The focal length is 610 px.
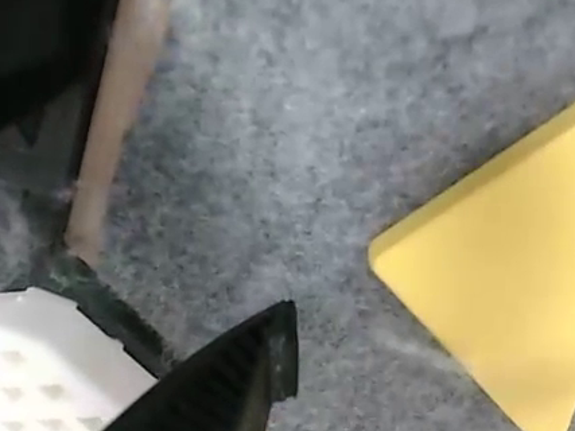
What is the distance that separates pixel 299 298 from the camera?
0.438ft

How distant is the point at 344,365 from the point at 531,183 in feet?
0.201

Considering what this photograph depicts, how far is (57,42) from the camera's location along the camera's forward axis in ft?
0.346

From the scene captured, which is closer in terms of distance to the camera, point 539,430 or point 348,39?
point 348,39

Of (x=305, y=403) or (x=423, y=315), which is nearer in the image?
(x=423, y=315)

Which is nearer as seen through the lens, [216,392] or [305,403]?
[216,392]

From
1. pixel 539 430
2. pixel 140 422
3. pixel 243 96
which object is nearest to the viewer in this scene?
pixel 140 422

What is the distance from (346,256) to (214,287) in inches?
1.15

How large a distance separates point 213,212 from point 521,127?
0.063m

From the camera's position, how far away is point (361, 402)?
0.146 m

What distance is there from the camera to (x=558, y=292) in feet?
0.390

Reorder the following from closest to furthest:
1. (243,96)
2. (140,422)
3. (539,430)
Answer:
(140,422)
(243,96)
(539,430)

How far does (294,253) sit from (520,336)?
0.050 m

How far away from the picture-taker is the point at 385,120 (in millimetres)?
114

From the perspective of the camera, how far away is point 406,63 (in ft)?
0.358

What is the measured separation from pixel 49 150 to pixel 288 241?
4.9cm

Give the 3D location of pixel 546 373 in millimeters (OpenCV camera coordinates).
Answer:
(56, 34, 129)

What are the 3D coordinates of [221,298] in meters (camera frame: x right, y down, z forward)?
(-0.014, 0.018, 0.134)

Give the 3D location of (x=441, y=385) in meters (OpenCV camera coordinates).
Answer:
(0.036, 0.040, 0.142)

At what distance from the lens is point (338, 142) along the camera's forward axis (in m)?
0.117

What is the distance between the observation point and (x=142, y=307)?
5.36 inches

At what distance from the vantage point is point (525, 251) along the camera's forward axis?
0.115 m
